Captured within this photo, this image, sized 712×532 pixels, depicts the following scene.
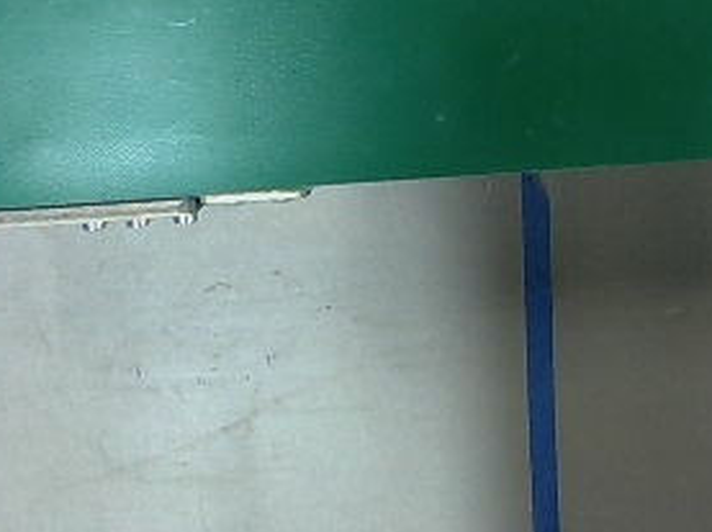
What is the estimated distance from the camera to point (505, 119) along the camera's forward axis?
0.357 m

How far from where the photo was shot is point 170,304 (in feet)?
1.478

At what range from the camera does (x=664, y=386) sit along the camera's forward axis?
448mm

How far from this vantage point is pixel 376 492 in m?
0.464

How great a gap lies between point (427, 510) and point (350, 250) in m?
0.106

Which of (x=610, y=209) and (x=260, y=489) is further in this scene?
(x=260, y=489)

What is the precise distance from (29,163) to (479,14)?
0.473ft

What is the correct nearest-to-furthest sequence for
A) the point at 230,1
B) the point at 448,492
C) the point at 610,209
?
1. the point at 230,1
2. the point at 610,209
3. the point at 448,492

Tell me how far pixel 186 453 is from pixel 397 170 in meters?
0.163

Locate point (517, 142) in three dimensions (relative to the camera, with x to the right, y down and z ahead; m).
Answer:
(0.049, -0.037, 0.358)

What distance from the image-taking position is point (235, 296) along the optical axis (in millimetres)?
448

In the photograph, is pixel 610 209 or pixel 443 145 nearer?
pixel 443 145

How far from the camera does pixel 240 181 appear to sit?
0.366m

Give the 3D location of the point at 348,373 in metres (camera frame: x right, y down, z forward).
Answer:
(-0.003, 0.040, 0.453)

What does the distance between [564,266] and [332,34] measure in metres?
0.137

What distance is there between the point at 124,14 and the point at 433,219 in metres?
0.139

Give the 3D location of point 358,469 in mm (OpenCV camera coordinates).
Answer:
(1, 77, 462)

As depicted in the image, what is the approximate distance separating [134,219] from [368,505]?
0.160 metres

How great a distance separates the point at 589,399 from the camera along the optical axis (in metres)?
0.450

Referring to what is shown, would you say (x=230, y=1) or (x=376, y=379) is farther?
(x=376, y=379)

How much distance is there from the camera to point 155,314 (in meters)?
0.452

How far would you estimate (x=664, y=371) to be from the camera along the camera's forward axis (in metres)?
0.446

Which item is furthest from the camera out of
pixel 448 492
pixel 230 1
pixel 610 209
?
pixel 448 492
